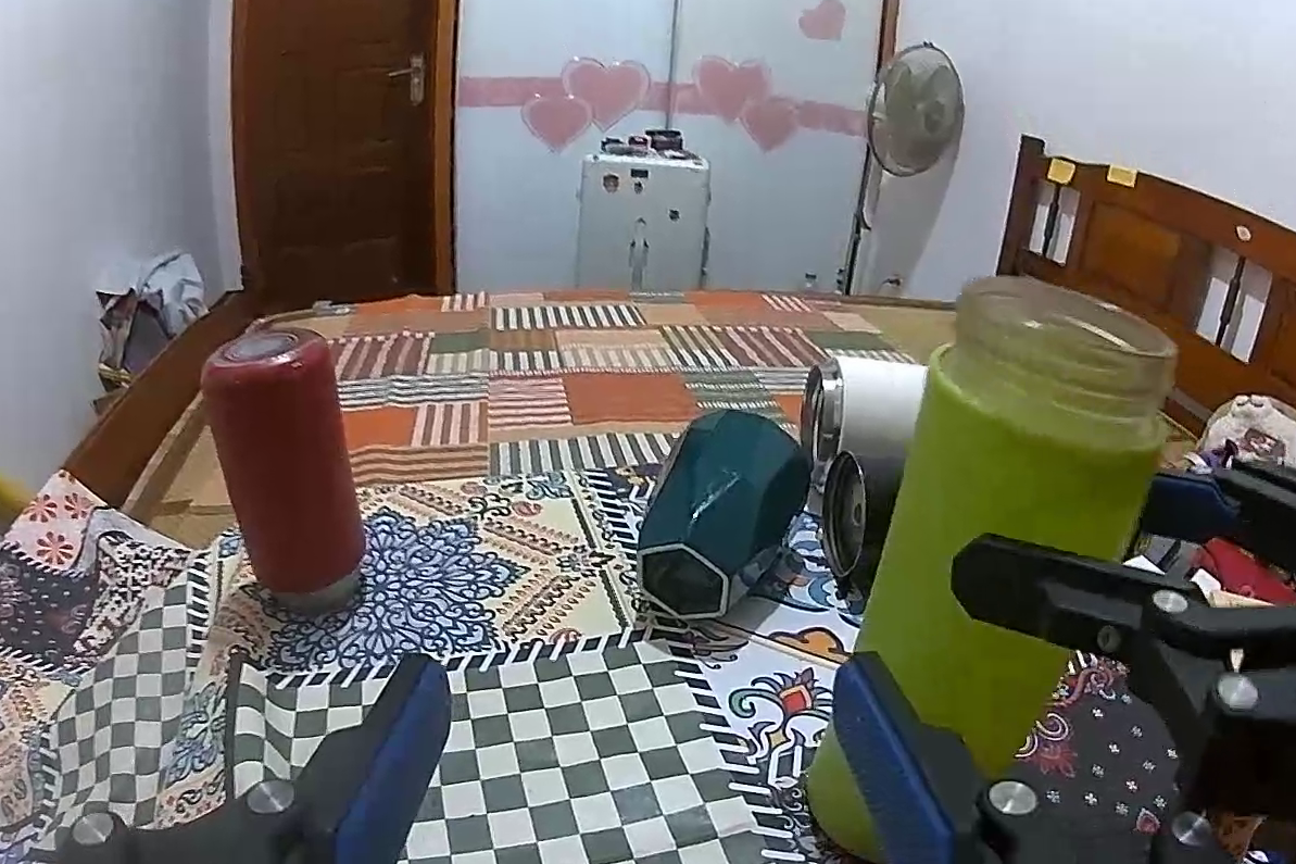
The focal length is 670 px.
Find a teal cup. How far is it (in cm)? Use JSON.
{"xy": [715, 514], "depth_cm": 27.3}
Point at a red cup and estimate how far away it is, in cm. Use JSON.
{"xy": [286, 476], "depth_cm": 24.2}
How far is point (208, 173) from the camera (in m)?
1.984
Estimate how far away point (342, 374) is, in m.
0.952
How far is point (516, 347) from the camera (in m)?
1.073
